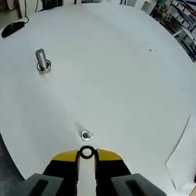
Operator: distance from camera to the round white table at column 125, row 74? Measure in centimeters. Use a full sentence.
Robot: The depth of the round white table at column 125, row 74 is 29.6 cm.
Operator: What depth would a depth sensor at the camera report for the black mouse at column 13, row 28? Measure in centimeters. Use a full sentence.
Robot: The distance between the lens and the black mouse at column 13, row 28 is 26.1 cm.
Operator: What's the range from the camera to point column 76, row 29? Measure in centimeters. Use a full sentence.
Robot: In camera coordinates, point column 76, row 29 has a depth of 32.8 cm.
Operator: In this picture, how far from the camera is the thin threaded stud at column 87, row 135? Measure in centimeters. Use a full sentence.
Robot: The depth of the thin threaded stud at column 87, row 135 is 21.1 cm.
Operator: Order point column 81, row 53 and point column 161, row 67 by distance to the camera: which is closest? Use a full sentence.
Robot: Point column 81, row 53 and point column 161, row 67 differ in depth, and the closer of them is point column 81, row 53.
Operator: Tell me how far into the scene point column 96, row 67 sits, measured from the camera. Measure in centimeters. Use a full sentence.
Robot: Point column 96, row 67 is at a depth of 27.9 cm.
